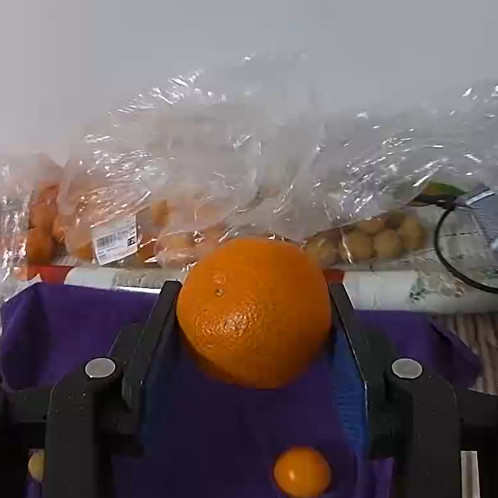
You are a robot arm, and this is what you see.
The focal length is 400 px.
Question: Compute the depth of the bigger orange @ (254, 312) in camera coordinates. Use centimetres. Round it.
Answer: 9 centimetres

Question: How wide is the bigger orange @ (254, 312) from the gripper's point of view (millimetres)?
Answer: 40 millimetres

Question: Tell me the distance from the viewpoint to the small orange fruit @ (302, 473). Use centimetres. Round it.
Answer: 18 centimetres

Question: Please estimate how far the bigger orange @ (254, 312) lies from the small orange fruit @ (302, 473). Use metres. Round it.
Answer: 0.15 metres

